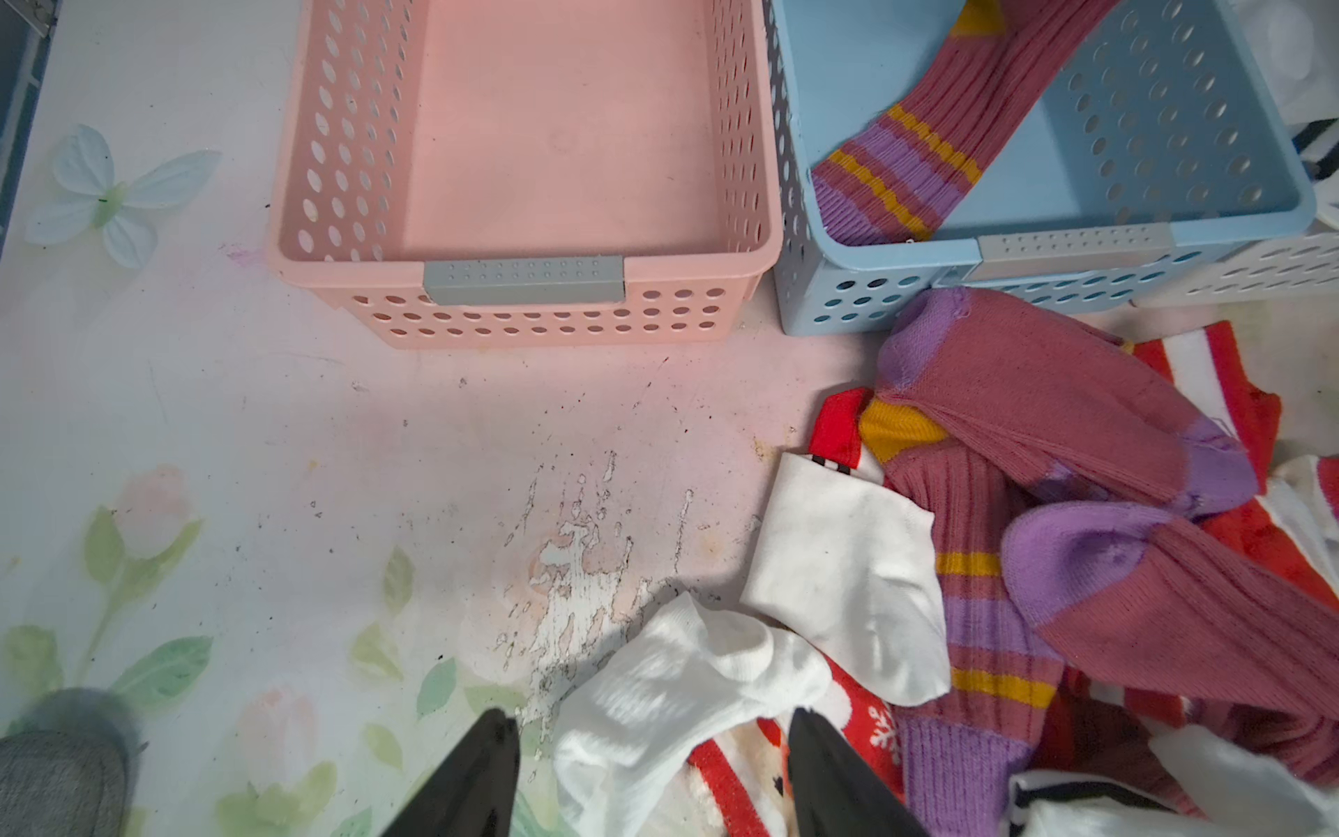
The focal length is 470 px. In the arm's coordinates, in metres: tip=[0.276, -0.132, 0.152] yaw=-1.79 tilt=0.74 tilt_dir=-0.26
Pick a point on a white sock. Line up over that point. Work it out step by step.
White sock: pixel (708, 669)
Going straight down, the gripper lands at: (645, 640)
Offset right in the image ~ 0.027 m
Offset up in the image ~ -0.009 m
Image right, in the arm's axes = (cos(yaw), sin(yaw)) = (cos(-1.79), sin(-1.79)) = (-0.217, -0.976)
Image up, in the arm's axes = (-sin(yaw), cos(yaw)) = (0.976, -0.217)
Move = offset right * image right + offset up * image up = 0.027 * (-0.217, -0.976) + (-0.009) * (0.976, -0.217) = (-0.015, -0.024) m
New position = tip + move = (0.276, -0.132) + (-0.015, -0.024) = (0.261, -0.156) m
Distance to move = sqrt((-0.015)**2 + (-0.024)**2) = 0.028 m
Lined up already (within 0.02 m)? 0.028 >= 0.02, so no
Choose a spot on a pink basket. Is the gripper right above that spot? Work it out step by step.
Pink basket: pixel (537, 134)
Going straight down, the gripper lands at: (645, 640)
Offset right in the image ~ -0.070 m
Offset up in the image ~ 0.285 m
Image right, in the arm's axes = (cos(yaw), sin(yaw)) = (cos(-1.79), sin(-1.79)) = (-0.217, -0.976)
Image up, in the arm's axes = (-sin(yaw), cos(yaw)) = (0.976, -0.217)
Move = offset right * image right + offset up * image up = -0.070 * (-0.217, -0.976) + 0.285 * (0.976, -0.217) = (0.293, 0.006) m
New position = tip + move = (0.276, -0.132) + (0.293, 0.006) = (0.569, -0.126) m
Distance to move = sqrt(0.293**2 + 0.006**2) = 0.293 m
Lined up (within 0.02 m)? 0.293 >= 0.02, so no
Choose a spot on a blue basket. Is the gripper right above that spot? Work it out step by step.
Blue basket: pixel (1146, 172)
Going straight down, the gripper lands at: (645, 640)
Offset right in the image ~ 0.265 m
Offset up in the image ~ 0.221 m
Image right, in the arm's axes = (cos(yaw), sin(yaw)) = (cos(-1.79), sin(-1.79)) = (-0.217, -0.976)
Image up, in the arm's axes = (-sin(yaw), cos(yaw)) = (0.976, -0.217)
Move = offset right * image right + offset up * image up = 0.265 * (-0.217, -0.976) + 0.221 * (0.976, -0.217) = (0.158, -0.307) m
New position = tip + move = (0.276, -0.132) + (0.158, -0.307) = (0.434, -0.439) m
Distance to move = sqrt(0.158**2 + (-0.307)**2) = 0.345 m
Lined up (within 0.02 m)? 0.345 >= 0.02, so no
